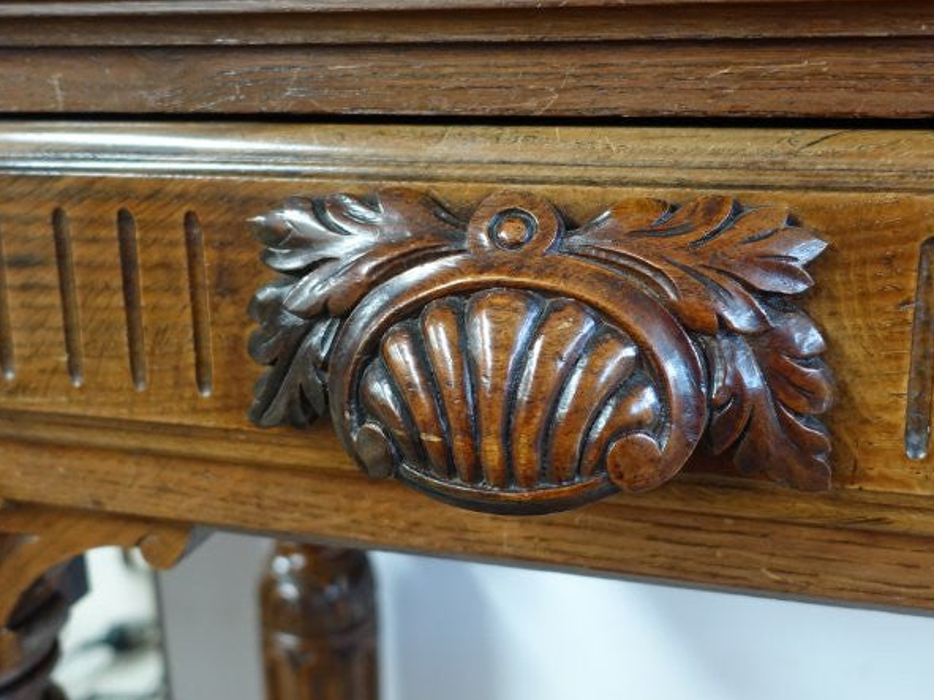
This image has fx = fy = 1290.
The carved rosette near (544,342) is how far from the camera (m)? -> 0.343 metres
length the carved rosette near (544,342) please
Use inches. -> 6.1 inches
